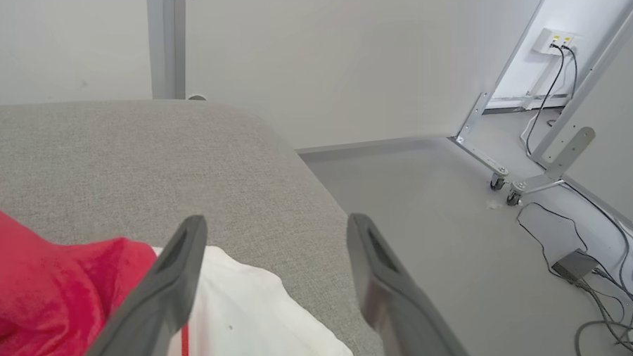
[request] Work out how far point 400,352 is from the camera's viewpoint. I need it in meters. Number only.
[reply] 0.07
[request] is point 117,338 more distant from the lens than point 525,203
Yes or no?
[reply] no
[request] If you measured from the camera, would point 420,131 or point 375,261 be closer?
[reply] point 375,261
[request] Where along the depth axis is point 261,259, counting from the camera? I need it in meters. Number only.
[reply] 0.27
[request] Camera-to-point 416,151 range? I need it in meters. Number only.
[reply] 1.23
